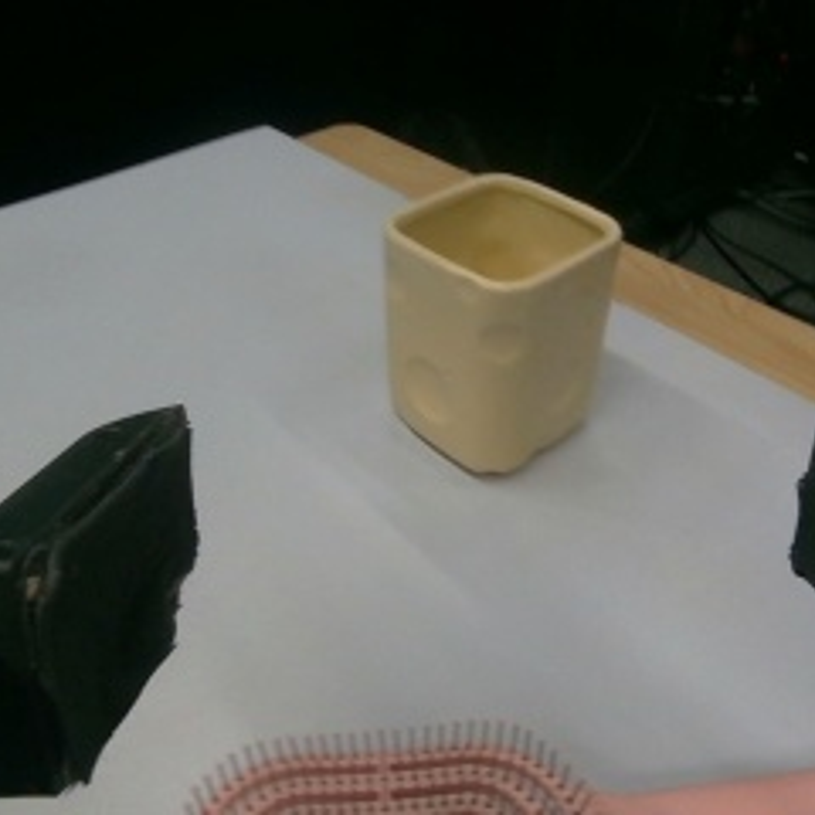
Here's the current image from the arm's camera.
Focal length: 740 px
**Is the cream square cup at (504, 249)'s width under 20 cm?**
Yes.

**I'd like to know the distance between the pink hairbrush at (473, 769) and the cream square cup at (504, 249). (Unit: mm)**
~231 mm.

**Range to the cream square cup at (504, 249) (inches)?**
~14.2 in.

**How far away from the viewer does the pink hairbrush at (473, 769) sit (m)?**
~0.239 m.

